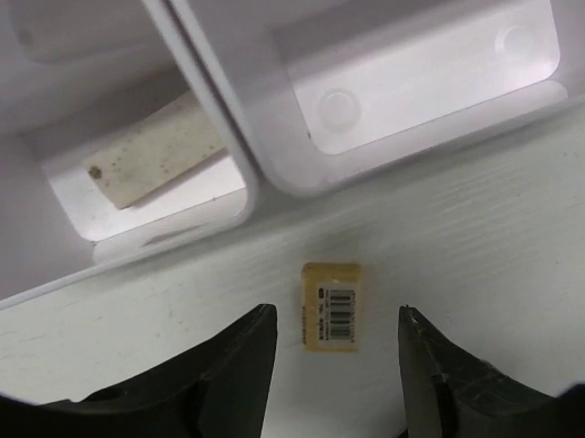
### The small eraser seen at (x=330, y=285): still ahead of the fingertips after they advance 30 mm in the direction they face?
No.

